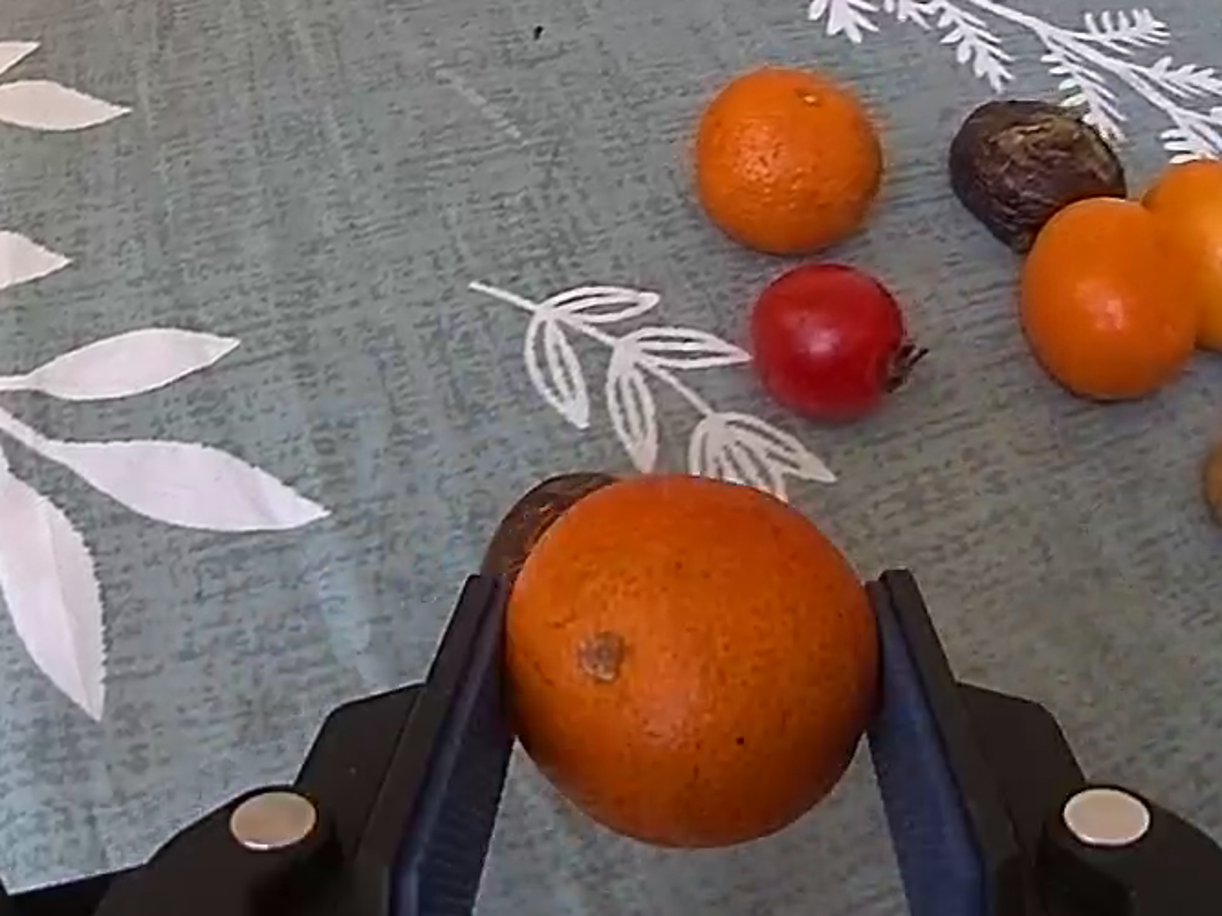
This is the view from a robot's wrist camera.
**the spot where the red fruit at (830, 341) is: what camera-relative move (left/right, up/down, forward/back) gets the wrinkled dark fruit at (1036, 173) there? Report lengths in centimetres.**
5.2 centimeters to the left, 3.6 centimeters down, 4.1 centimeters back

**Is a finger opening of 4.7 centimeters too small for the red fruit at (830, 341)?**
no

